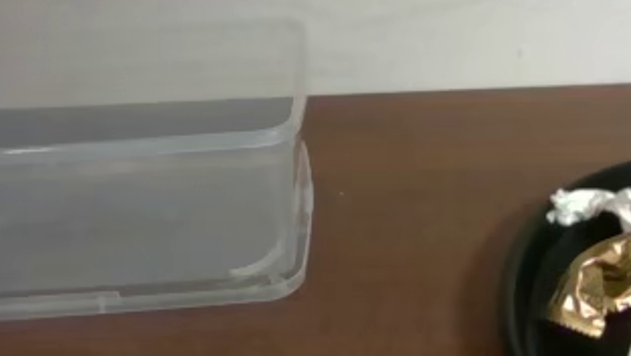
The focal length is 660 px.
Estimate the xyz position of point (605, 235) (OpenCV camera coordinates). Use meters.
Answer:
(0.178, 0.035, 0.392)

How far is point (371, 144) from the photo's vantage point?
1.731 feet

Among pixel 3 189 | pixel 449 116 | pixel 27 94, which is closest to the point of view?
pixel 3 189

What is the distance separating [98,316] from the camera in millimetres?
374

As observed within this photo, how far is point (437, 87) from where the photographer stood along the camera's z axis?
0.615m

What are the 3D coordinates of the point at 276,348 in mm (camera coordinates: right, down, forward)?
(-20, 88, 341)

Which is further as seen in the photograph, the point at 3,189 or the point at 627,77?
the point at 627,77

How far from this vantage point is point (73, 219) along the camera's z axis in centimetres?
37.2

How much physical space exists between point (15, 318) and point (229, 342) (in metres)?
0.127

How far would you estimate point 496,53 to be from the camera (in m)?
0.592

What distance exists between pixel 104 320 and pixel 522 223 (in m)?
0.261

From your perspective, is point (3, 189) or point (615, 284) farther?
point (3, 189)

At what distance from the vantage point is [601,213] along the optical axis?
15.72 inches

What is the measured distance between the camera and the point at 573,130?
524mm

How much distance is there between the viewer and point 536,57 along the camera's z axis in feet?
1.938

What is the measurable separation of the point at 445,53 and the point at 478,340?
1.088ft

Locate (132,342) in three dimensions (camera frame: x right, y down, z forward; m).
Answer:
(-0.096, 0.087, 0.352)

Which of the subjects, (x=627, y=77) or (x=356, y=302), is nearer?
(x=356, y=302)

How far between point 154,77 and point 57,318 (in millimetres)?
315

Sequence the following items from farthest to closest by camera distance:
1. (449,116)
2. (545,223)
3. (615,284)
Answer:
(449,116), (545,223), (615,284)

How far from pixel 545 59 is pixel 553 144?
0.395ft

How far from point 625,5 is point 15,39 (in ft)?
1.829

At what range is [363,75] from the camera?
61.6 centimetres
